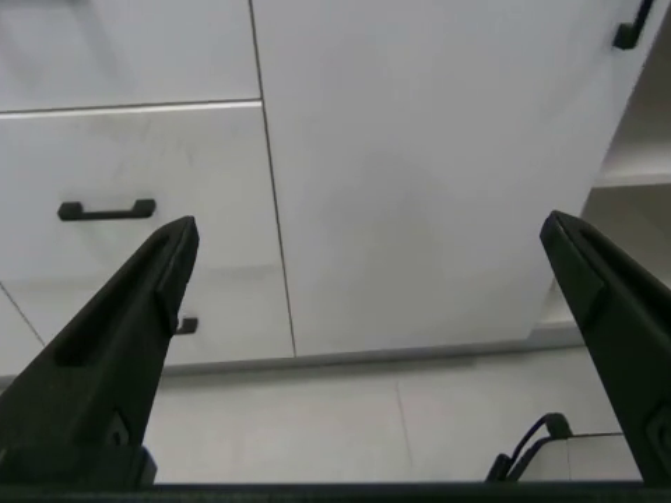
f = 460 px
Query: What depth does the camera see the surface at (x=382, y=312) at (centimetres)? Tell me briefly.
Result: The surface at (x=382, y=312) sits about 68.4 cm away.
Query: What depth does the camera see the surface at (x=66, y=101) at (centimetres)? Tell me briefly.
Result: The surface at (x=66, y=101) sits about 45.2 cm away.
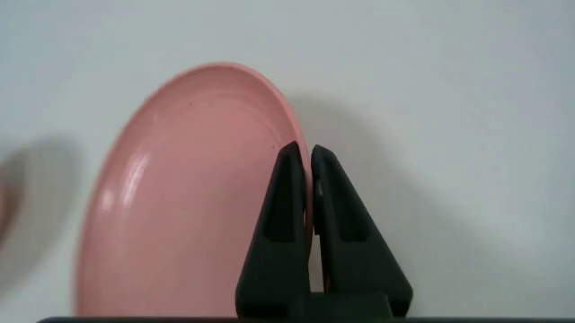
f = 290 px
Query: What depth does the camera see the surface at (x=481, y=88) at (centimetres)? Tell me briefly.
Result: The surface at (x=481, y=88) sits about 15.0 cm away.
Query: What depth does the camera see the surface at (x=278, y=48) at (centimetres)? Tell me briefly.
Result: The surface at (x=278, y=48) sits about 21.8 cm away.
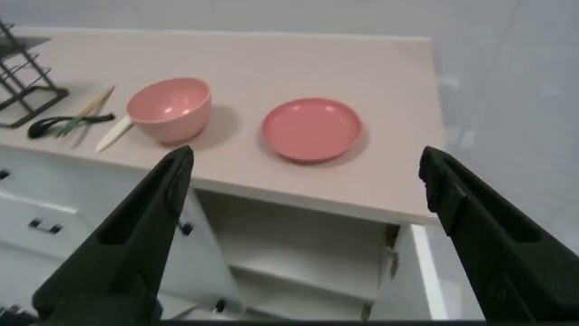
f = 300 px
Query: What depth does the camera see the surface at (x=495, y=279) at (centimetres)? Tell me briefly.
Result: The surface at (x=495, y=279) sits about 7.8 cm away.
Query: What depth does the camera see the surface at (x=575, y=244) at (centimetres)? Tell me briefly.
Result: The surface at (x=575, y=244) sits about 108.1 cm away.
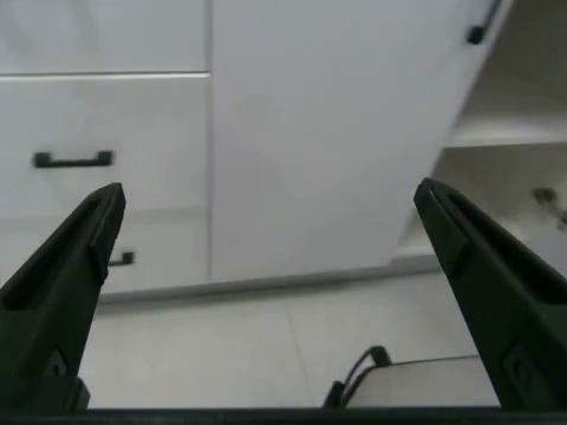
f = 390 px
Query: What depth does the camera see the surface at (x=458, y=58) at (centimetres)? Tell me briefly.
Result: The surface at (x=458, y=58) sits about 57.5 cm away.
Query: What depth does the camera see the surface at (x=287, y=36) at (centimetres)? Tell me briefly.
Result: The surface at (x=287, y=36) sits about 48.9 cm away.
